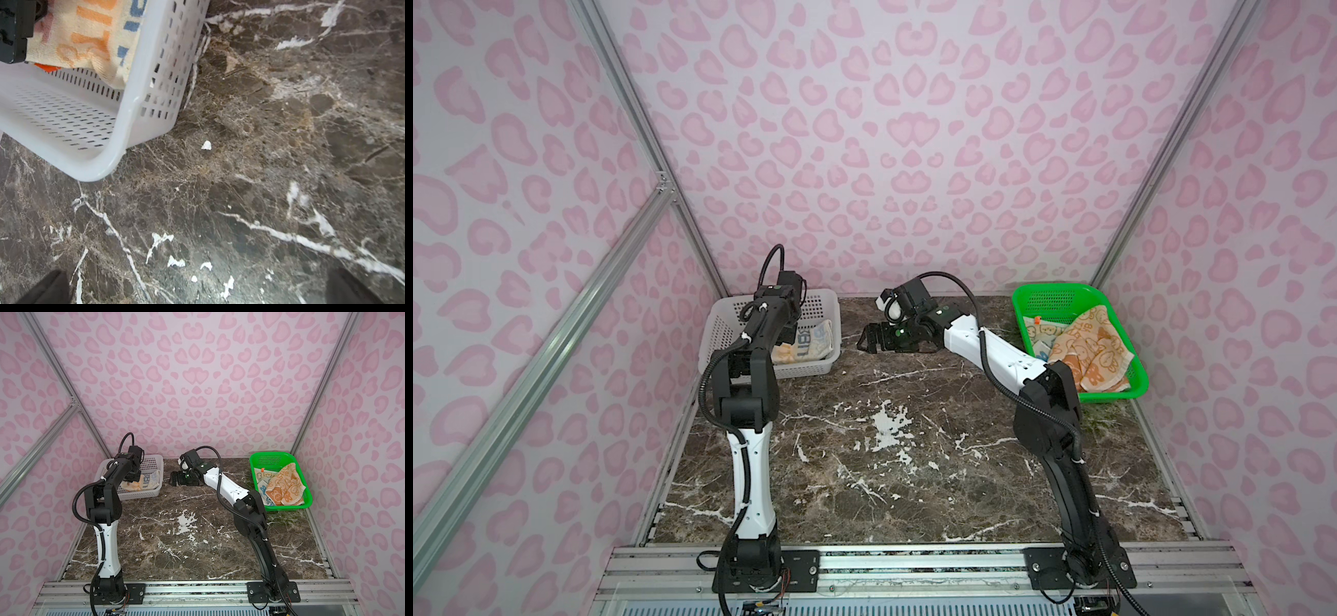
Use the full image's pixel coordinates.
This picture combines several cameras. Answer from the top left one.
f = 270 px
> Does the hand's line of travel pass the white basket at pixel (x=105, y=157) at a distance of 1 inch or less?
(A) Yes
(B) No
B
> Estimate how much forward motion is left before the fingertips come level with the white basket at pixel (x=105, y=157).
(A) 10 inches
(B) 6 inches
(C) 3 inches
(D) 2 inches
C
